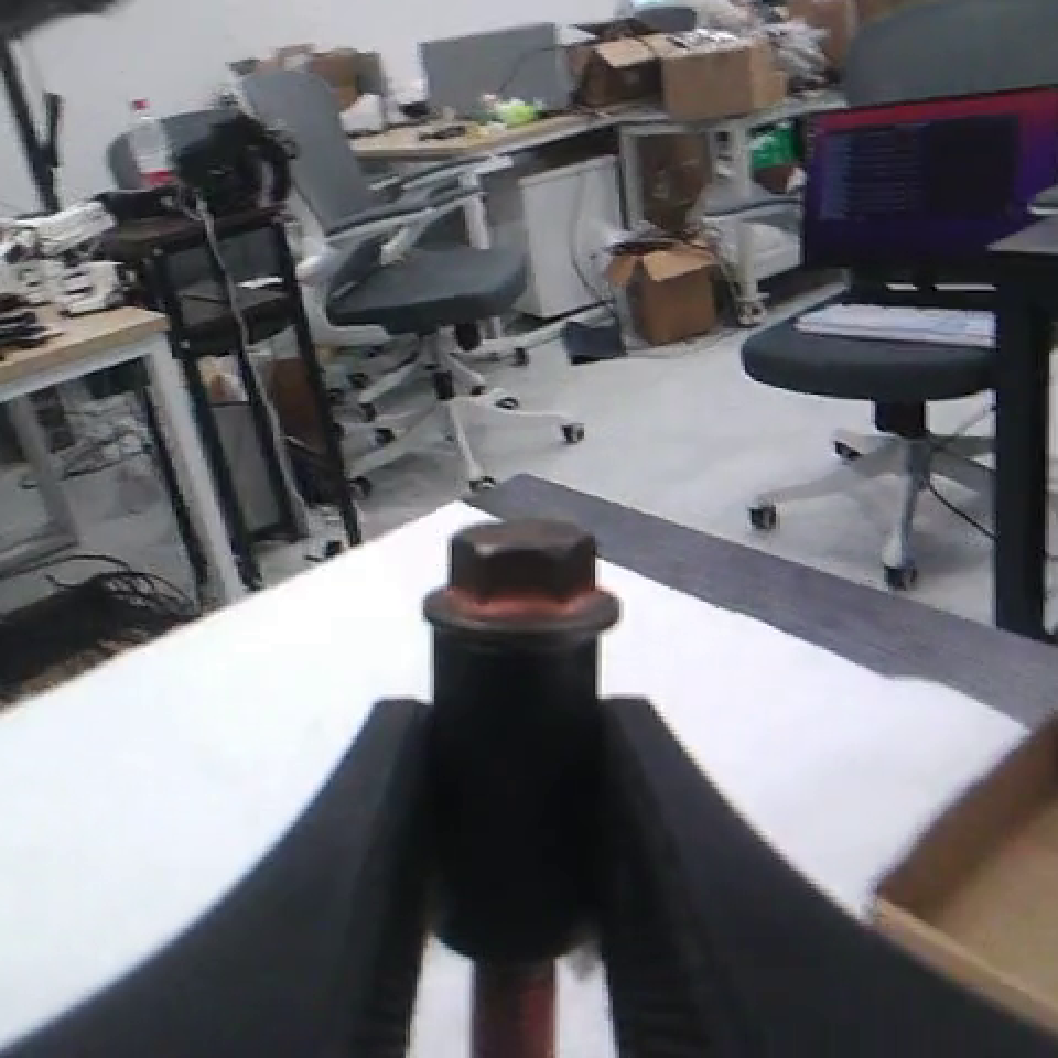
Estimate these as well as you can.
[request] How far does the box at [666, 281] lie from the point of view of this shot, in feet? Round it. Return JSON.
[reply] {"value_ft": 12}
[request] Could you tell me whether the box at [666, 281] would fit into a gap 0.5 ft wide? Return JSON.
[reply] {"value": false}
